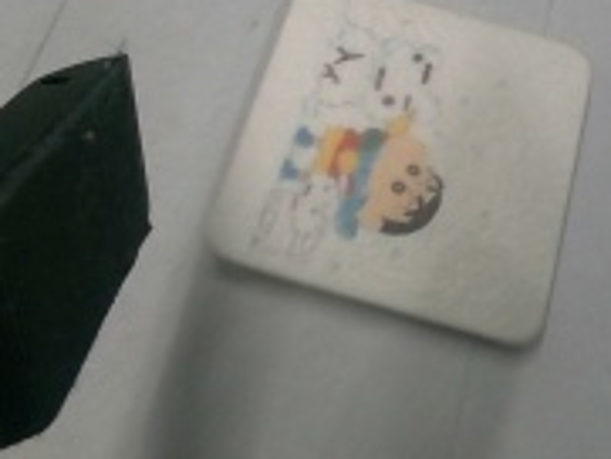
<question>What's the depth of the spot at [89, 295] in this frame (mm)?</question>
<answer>It's about 84mm away.</answer>
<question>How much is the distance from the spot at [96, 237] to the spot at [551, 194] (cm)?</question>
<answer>The distance is about 7.7cm.</answer>
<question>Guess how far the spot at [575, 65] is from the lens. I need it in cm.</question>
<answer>Estimated at 13.1cm.</answer>
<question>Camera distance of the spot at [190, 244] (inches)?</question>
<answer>I'd say 5.0in.</answer>
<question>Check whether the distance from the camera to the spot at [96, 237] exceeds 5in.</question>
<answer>No.</answer>
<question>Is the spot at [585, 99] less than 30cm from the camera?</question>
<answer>Yes.</answer>
